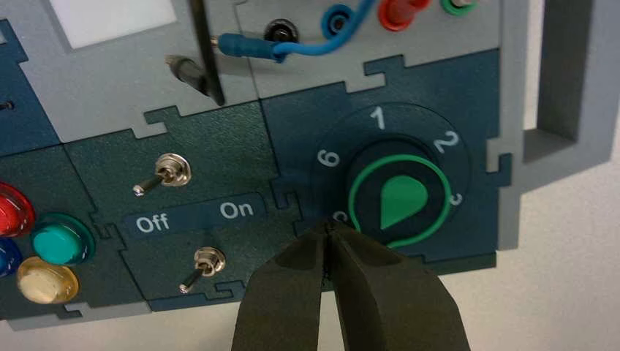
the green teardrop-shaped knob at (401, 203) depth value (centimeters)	12.6
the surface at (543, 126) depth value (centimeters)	15.1
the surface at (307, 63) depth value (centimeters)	12.6
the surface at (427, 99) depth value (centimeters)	12.9
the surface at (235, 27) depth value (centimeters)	12.2
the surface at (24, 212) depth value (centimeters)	15.8
